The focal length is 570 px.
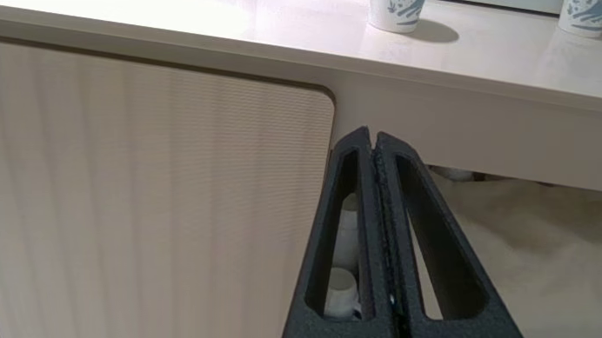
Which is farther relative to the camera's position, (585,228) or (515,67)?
(585,228)

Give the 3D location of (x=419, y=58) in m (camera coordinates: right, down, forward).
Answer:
(0.113, -0.105, 0.537)

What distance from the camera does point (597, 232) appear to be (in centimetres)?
80.4

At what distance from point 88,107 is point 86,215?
14.0 centimetres

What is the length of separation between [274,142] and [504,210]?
17.14 inches

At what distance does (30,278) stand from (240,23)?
416mm

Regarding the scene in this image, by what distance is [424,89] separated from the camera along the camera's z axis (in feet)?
1.749

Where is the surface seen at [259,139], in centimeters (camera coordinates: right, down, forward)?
(-4.0, -3.0, 56.9)

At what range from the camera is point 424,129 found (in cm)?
55.6

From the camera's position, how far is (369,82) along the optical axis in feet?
1.758

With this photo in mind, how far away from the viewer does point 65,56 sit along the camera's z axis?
0.538 m

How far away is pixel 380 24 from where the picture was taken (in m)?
0.592

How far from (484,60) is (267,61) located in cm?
21.5

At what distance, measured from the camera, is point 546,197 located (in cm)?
84.3

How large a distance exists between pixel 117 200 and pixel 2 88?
0.516 ft

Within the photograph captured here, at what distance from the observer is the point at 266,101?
1.791ft

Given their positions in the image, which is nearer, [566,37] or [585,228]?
[566,37]

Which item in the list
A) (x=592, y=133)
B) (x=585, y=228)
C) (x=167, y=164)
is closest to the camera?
(x=592, y=133)

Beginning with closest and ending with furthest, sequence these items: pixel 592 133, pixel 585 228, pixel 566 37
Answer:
pixel 592 133 < pixel 566 37 < pixel 585 228

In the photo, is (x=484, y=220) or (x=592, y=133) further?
(x=484, y=220)

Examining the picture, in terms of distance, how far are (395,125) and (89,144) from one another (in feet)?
1.018

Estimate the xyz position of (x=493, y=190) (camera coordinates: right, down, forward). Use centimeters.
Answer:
(29.3, 3.3, 85.7)

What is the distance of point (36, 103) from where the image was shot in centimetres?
57.0
